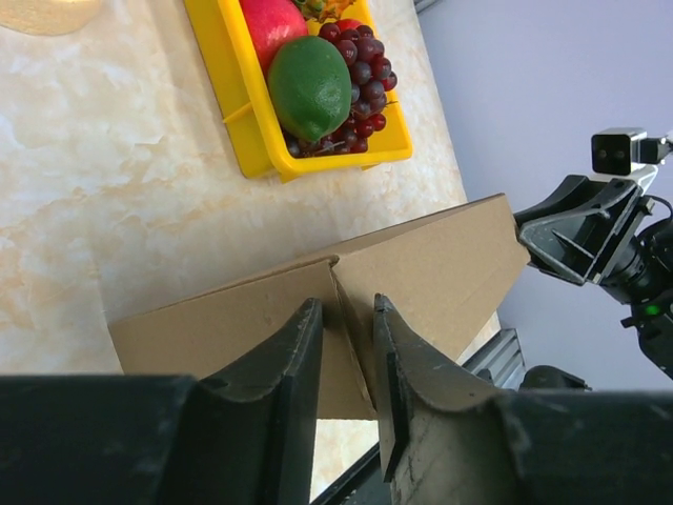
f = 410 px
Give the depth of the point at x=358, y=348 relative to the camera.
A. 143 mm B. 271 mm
A.
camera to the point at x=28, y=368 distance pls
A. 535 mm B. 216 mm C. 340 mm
B.
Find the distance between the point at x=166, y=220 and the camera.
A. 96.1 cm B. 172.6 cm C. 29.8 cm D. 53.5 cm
C.
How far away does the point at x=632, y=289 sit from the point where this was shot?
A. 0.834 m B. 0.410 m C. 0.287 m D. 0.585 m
B.
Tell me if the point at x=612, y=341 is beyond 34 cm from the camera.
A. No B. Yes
B.
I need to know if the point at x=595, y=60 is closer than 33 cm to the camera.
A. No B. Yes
A.
